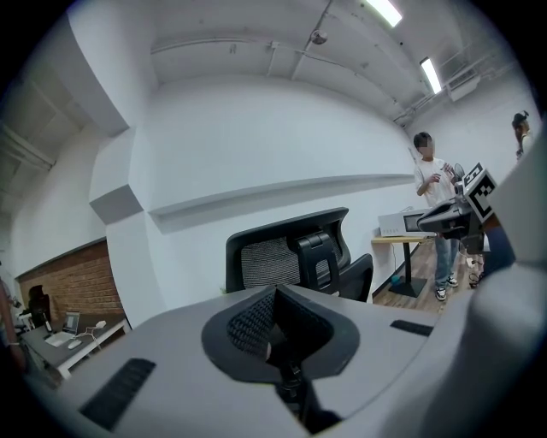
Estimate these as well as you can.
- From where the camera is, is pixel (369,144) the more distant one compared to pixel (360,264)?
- yes
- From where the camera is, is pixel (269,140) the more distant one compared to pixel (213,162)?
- yes
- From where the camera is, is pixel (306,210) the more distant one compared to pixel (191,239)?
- yes
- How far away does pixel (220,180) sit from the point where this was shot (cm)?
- roughly 84.5 centimetres
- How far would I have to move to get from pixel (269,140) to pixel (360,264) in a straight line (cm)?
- roughly 109.2 centimetres
